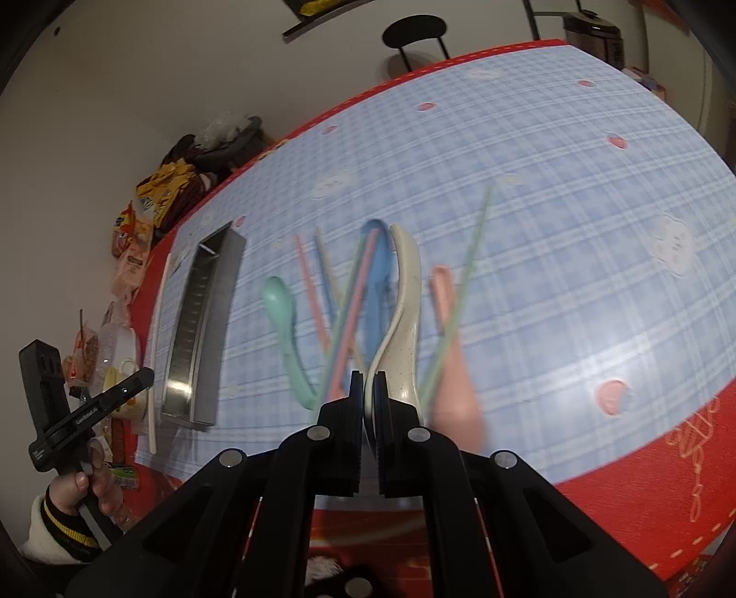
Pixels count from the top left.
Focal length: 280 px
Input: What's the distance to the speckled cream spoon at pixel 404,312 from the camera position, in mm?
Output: 150 millimetres
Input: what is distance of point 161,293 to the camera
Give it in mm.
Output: 518 millimetres
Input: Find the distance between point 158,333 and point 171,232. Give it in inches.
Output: 14.5 inches
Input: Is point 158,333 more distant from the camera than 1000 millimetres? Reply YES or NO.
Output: NO
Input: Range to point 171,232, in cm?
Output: 66.2 centimetres
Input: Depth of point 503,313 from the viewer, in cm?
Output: 19.0 centimetres
